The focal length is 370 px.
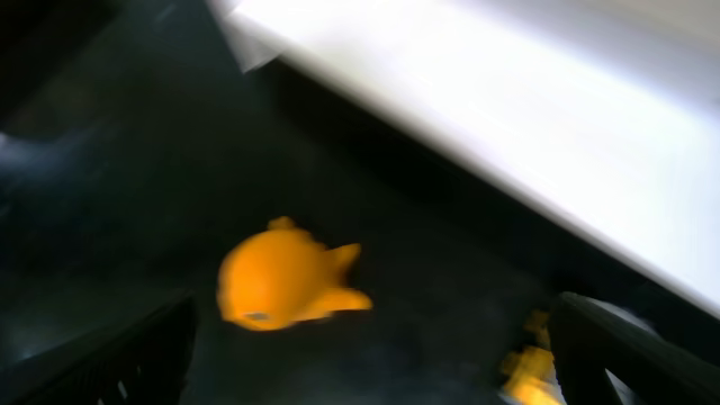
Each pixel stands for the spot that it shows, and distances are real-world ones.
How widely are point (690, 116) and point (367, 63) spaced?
0.854 feet

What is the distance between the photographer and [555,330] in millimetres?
91

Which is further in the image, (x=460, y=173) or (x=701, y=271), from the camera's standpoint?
(x=460, y=173)

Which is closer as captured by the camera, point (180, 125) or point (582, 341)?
point (582, 341)

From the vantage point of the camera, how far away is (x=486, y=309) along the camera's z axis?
13.01 inches

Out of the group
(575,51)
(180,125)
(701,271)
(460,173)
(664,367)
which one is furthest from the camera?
(180,125)

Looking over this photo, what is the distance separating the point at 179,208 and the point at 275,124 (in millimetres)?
139

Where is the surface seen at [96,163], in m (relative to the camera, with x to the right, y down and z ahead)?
(-0.290, -0.045, 0.410)

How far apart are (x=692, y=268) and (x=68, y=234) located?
0.545 meters

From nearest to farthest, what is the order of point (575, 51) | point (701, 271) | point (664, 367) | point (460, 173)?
point (664, 367)
point (701, 271)
point (575, 51)
point (460, 173)

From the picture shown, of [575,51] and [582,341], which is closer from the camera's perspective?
[582,341]

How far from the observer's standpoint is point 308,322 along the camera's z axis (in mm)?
336

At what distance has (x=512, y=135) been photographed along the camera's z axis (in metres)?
0.289

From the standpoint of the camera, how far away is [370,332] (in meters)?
0.330

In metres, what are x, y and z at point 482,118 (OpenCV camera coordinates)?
(0.106, -0.069, 0.296)

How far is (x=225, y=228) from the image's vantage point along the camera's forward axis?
14.71 inches

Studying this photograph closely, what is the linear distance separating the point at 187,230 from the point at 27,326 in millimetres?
171

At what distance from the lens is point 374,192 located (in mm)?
379

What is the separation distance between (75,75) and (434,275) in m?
0.501

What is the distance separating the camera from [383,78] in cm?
31.6

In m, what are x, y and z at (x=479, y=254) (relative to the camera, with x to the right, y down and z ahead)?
(0.122, 0.049, 0.349)

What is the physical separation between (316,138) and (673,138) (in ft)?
1.034

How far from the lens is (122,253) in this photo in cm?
36.9
